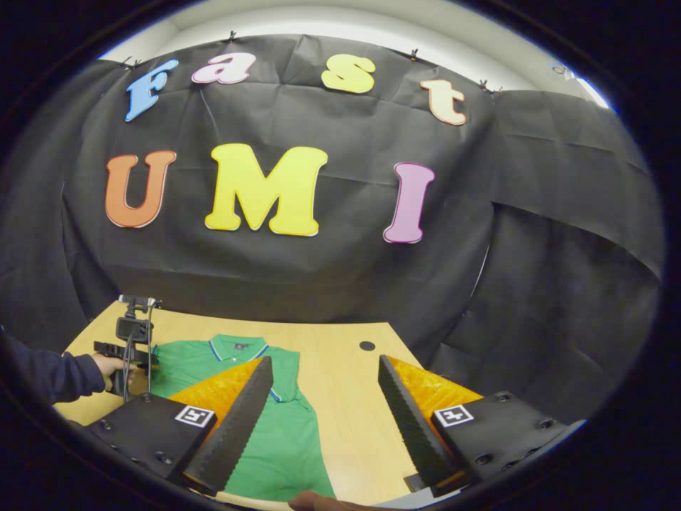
What depth does the camera see the spot at pixel (296,317) at? -> 0.775 metres
The spot at pixel (286,308) — depth? -> 0.751 metres
Which has the larger depth value, the spot at pixel (505,273) or the spot at pixel (181,133)? -> the spot at pixel (505,273)
Check if the spot at pixel (240,383) is closer to camera than the spot at pixel (394,349). -> yes
Work out how far the spot at pixel (240,383) is from the spot at pixel (505,273). -> 0.944 metres
